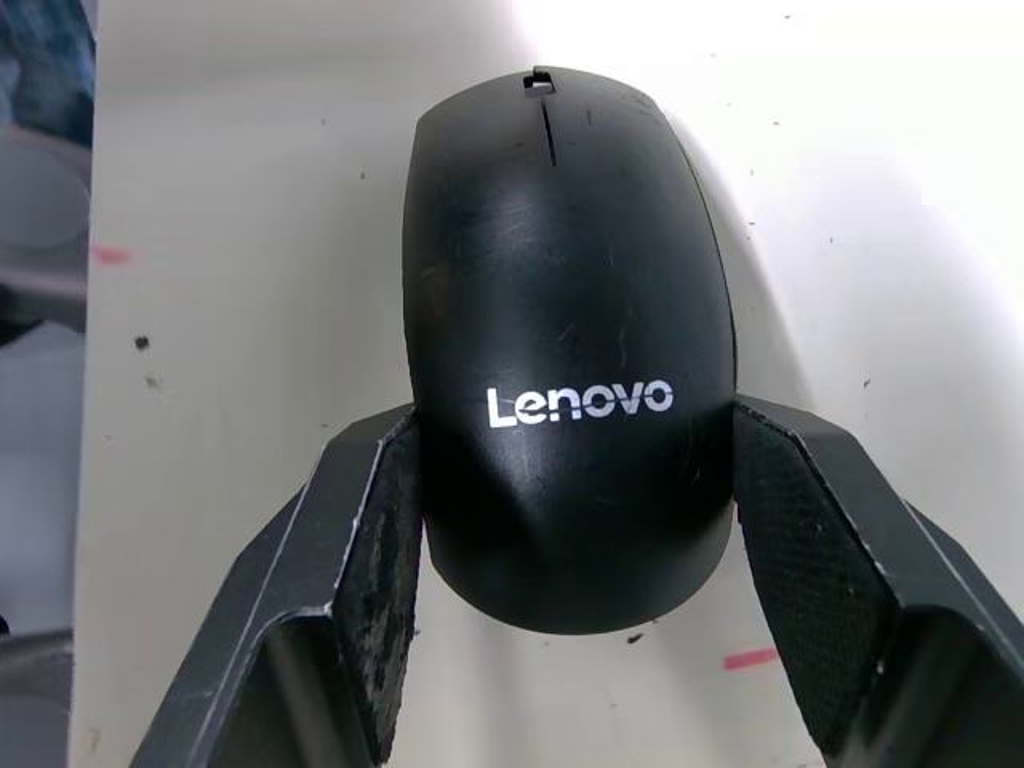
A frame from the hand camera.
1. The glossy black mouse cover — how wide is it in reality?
5.1cm
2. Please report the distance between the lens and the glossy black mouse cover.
8.9cm
